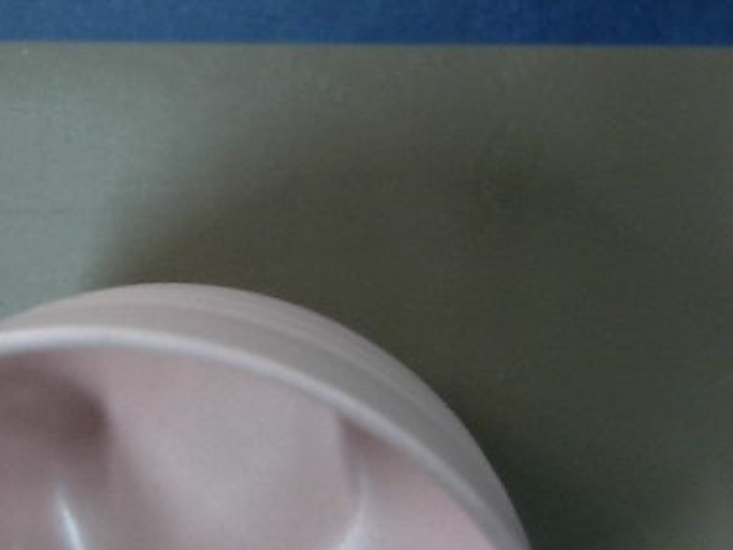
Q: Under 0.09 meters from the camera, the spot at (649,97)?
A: no
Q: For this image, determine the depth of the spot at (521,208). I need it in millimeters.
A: roughly 151 millimeters
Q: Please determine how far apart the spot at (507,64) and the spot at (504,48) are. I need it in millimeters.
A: roughly 3 millimeters
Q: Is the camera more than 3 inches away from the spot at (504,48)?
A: yes
